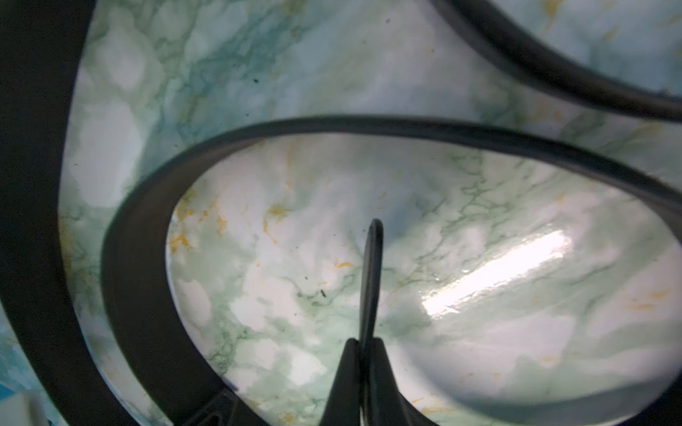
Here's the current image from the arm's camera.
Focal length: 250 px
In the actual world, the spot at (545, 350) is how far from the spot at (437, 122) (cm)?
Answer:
10.5 cm
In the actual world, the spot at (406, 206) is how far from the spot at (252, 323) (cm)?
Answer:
12.6 cm
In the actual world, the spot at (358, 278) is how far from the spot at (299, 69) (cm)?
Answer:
9.0 cm
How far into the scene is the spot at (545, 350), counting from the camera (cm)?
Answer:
10.6 cm
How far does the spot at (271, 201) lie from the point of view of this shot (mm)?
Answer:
127 mm
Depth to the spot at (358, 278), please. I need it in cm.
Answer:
12.6 cm
